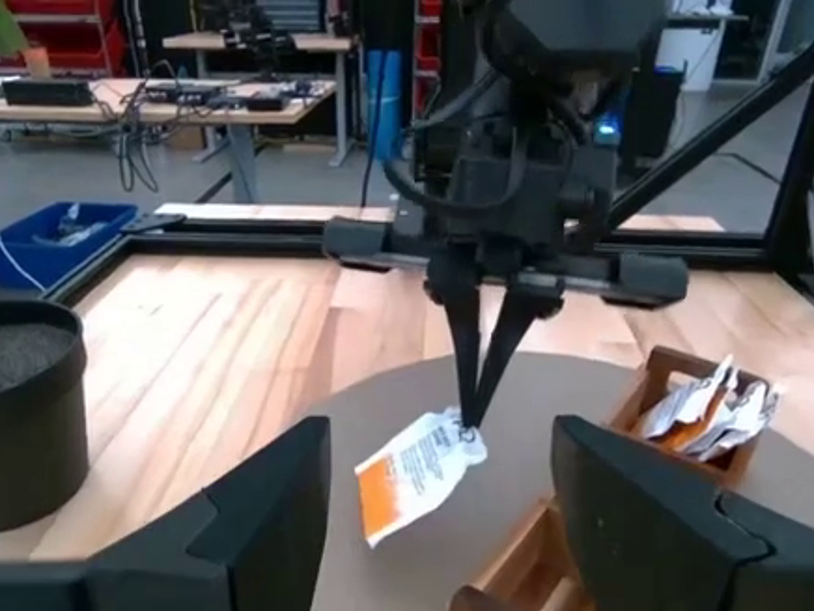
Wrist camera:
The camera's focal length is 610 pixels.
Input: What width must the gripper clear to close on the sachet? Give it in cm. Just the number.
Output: 7.5
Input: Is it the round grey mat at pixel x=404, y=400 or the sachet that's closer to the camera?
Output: sachet
